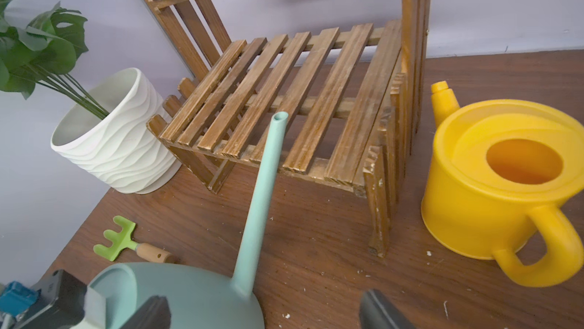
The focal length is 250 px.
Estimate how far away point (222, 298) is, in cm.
24.4
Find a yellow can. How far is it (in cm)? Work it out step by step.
Location: (515, 154)
Edge pixels: (495, 259), (518, 100)
Size in the image = sqrt((518 - 495)**2 + (259 - 100)**2) = 161 px
True size ~ 13.7 cm
Distance = focal length * true size / size in the image = 250 * 13.7 / 161 = 21.3 cm
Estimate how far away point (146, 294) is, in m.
0.186
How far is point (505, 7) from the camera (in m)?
0.352
